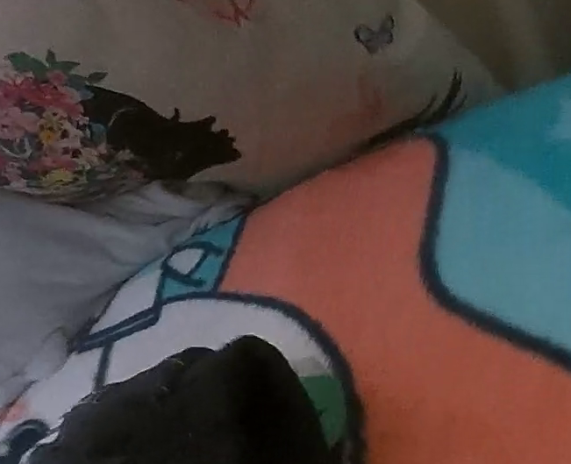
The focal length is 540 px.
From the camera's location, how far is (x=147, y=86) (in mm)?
277

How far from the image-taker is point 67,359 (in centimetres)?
38.6

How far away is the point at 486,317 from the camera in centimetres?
19.5

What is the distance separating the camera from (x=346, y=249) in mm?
275

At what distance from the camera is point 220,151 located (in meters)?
0.326

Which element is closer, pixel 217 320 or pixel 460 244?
pixel 460 244

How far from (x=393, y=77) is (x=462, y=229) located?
0.350ft

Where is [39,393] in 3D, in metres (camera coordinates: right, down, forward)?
(-0.191, 0.119, 0.375)

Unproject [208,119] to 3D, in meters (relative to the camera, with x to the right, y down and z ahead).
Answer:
(-0.042, -0.065, 0.303)

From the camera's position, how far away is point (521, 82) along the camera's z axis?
32.6 centimetres

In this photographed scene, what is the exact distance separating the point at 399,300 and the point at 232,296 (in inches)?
4.32

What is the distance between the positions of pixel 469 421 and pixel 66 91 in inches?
9.95

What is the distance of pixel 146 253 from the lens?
39.5 cm

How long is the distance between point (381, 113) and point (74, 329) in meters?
0.282

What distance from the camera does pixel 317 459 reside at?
0.161 meters

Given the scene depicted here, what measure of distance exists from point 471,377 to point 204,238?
23.7 centimetres

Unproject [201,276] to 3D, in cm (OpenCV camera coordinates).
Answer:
(-5.4, 2.8, 34.2)

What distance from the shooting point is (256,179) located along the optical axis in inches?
14.07

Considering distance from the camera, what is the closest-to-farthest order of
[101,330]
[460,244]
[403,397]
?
[403,397], [460,244], [101,330]

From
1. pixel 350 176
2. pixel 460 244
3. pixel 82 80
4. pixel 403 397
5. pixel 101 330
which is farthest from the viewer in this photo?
pixel 101 330

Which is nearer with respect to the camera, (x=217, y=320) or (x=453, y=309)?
(x=453, y=309)

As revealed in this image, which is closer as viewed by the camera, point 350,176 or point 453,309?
point 453,309

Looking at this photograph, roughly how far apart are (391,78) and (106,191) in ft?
0.667
